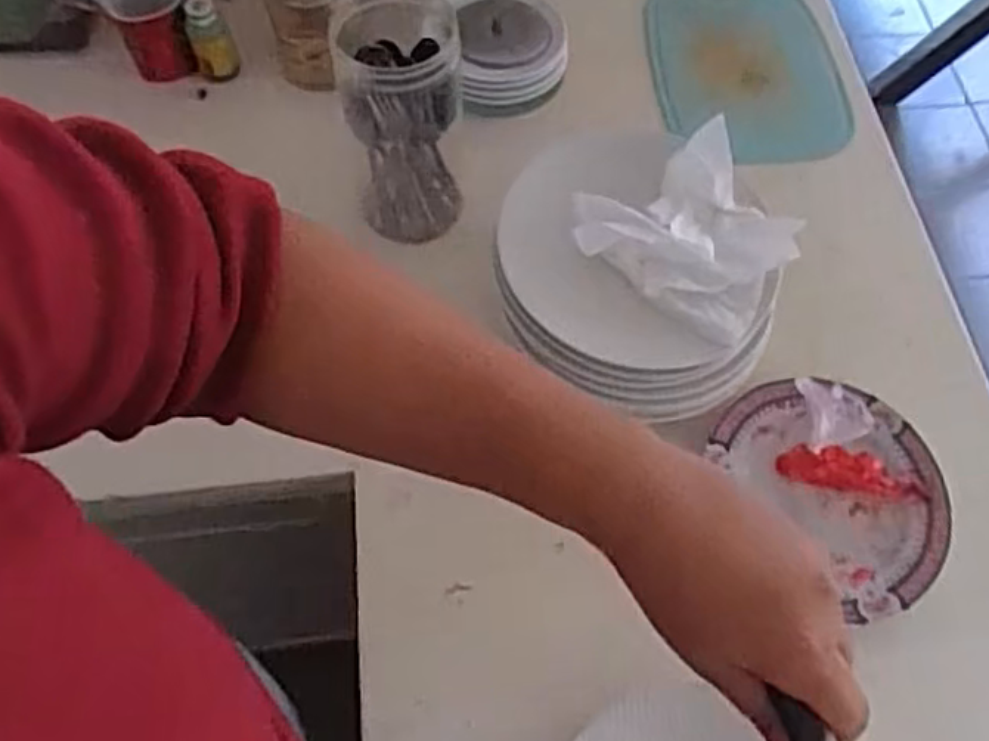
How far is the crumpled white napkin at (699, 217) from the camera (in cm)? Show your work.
Edge pixels: (719, 116), (735, 349)
Actual span ~ 16.7 cm
Span in the image = sqrt((735 - 719)**2 + (349 - 116)**2) = 234 px
Focal length ~ 930 px
Distance from the camera = focal length * actual span / span in the image = 930 * 16.7 / 234 = 66.4 cm
